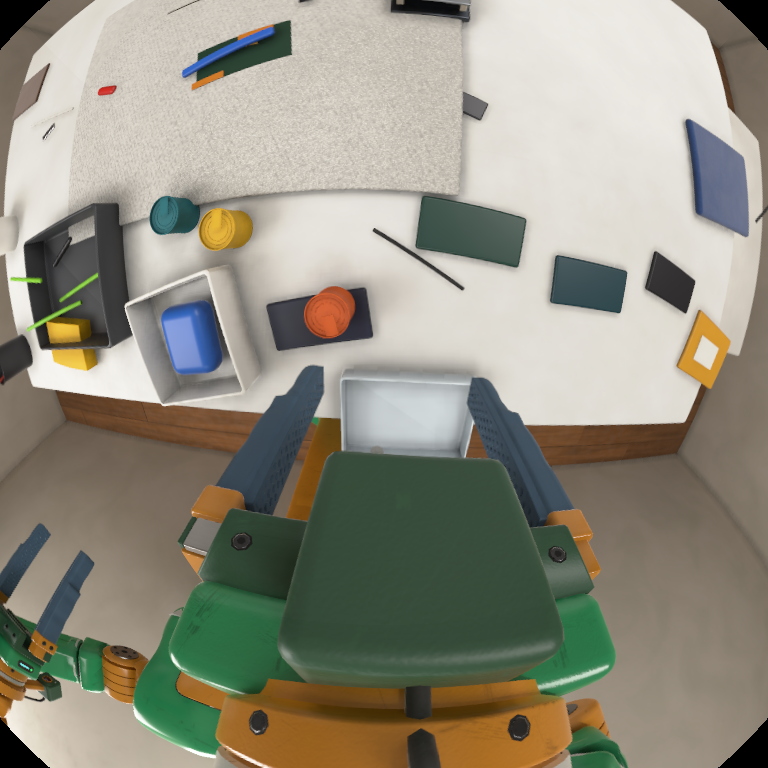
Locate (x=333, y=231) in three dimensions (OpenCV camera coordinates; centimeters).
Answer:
(-5.9, -17.8, 32.5)

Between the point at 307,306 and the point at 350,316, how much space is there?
4.8cm

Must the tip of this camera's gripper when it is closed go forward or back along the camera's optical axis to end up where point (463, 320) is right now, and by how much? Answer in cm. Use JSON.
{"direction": "forward", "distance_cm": 20.2}

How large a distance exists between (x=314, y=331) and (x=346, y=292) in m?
0.062

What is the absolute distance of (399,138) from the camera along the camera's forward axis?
264 millimetres

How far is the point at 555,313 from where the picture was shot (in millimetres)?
361

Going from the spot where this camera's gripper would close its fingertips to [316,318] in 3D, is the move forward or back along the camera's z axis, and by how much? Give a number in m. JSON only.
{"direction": "forward", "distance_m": 0.150}

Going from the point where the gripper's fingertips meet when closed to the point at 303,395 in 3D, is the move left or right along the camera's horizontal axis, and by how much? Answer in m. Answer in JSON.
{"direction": "left", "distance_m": 0.043}

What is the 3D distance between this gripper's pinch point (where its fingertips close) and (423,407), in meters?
0.263

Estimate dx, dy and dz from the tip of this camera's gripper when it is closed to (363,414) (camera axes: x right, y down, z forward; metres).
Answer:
(-0.036, 0.043, 0.264)

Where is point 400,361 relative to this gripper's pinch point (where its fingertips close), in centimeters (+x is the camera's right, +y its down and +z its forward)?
(1.4, -3.0, 22.9)

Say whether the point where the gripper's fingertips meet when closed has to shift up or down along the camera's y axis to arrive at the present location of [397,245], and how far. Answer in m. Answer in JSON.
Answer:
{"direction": "up", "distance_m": 0.160}

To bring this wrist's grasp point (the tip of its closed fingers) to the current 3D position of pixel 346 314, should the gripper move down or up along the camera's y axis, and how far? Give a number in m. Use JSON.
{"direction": "up", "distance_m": 0.074}

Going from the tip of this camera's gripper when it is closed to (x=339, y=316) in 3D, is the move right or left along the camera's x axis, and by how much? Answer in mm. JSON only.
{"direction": "left", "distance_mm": 54}

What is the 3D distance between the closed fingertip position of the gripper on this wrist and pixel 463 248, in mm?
237

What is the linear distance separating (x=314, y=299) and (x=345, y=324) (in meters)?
0.043

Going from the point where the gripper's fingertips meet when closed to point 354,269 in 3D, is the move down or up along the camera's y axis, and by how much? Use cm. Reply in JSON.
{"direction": "up", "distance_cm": 13.6}

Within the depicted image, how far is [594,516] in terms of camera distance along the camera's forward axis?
1.112 m

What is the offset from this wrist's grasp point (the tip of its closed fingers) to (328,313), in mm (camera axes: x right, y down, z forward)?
(-66, -75, 148)

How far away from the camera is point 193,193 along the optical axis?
28.5 centimetres
